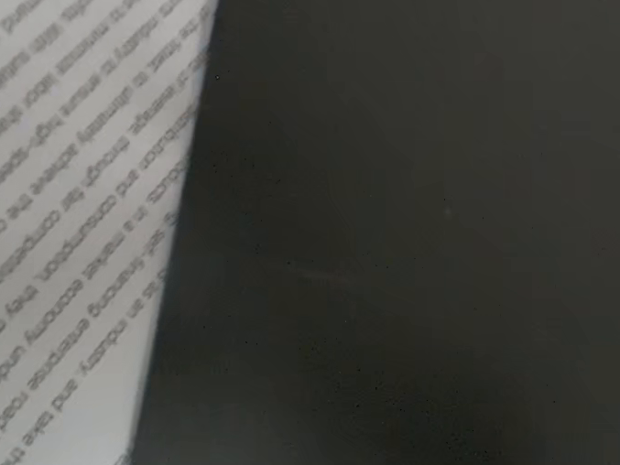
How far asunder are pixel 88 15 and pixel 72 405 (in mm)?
76

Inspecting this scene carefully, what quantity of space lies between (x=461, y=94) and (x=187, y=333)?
0.339ft

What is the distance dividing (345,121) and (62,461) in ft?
0.326

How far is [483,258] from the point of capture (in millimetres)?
190

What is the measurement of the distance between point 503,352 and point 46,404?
133 millimetres

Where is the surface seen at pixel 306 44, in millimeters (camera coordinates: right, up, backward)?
(-2, 44, -153)

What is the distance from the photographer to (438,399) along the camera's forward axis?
180mm

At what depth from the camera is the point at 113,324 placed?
0.128 meters

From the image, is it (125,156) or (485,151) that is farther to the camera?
(485,151)

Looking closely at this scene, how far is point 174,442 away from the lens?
0.445ft

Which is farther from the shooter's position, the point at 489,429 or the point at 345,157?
the point at 489,429

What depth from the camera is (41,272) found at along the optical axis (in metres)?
0.119

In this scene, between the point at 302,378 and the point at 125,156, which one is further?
the point at 302,378

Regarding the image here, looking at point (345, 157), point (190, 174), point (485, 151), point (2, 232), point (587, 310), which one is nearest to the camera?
point (2, 232)

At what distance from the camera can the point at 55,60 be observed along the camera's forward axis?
12.0 cm

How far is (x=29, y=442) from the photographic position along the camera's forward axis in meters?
0.119

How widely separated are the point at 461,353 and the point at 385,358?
2.8cm

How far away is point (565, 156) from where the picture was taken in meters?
0.211

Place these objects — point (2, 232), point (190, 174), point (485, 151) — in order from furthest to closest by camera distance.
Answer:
point (485, 151)
point (190, 174)
point (2, 232)

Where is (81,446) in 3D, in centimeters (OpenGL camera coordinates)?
(-4.7, -4.1, -12.5)

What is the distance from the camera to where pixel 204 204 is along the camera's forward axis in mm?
138

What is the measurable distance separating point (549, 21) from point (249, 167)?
0.121m

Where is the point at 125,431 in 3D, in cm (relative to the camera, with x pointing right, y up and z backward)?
(-4.0, -3.9, -13.0)
